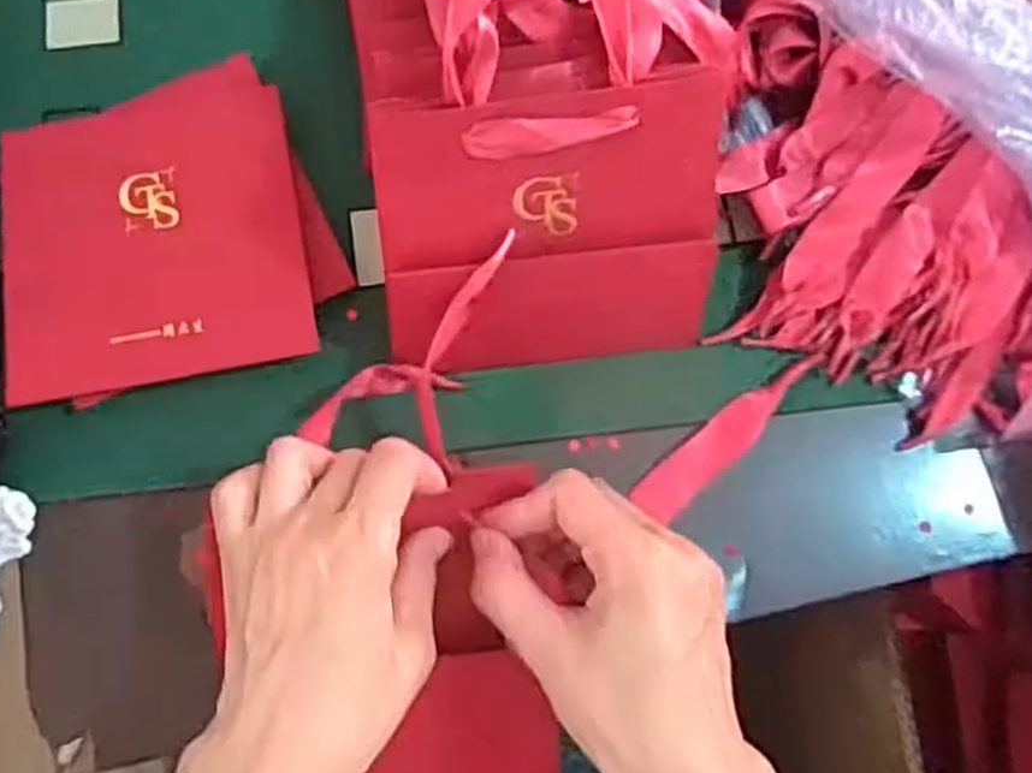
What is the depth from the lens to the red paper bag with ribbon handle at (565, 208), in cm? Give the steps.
Edges: (376, 217), (718, 217)
Physical span parallel to the image plane ~ 14.3 cm
Apparent span = 718 - 376 = 342 px
Focal length ~ 920 px
Depth = focal length * physical span / apparent span = 920 * 14.3 / 342 = 38.5 cm
